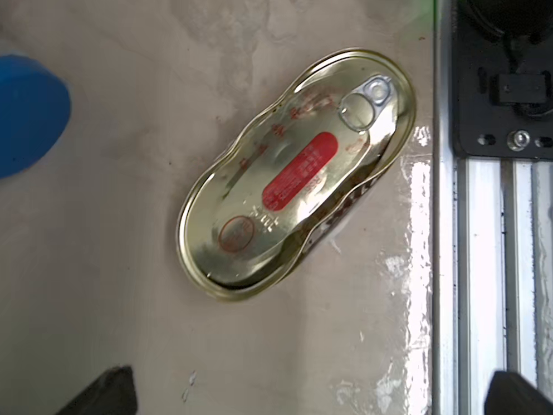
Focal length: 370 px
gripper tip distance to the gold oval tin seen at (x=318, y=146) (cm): 12
